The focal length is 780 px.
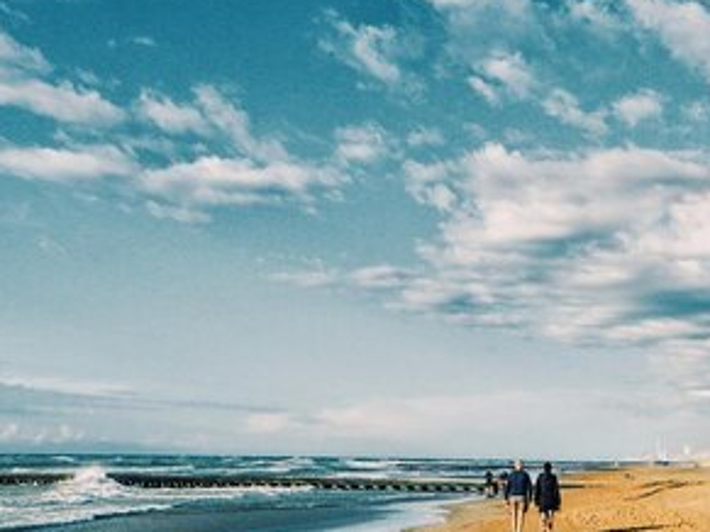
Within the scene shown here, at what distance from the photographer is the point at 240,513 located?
35.2 metres

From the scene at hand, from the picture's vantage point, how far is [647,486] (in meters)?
51.3

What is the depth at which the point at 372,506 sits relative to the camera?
134ft

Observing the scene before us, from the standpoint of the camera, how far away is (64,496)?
49.0 meters

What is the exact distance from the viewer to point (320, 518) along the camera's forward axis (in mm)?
32655

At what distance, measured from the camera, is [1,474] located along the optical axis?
82.1 m

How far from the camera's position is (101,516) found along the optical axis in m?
33.4

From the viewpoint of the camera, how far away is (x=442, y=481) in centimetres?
6934
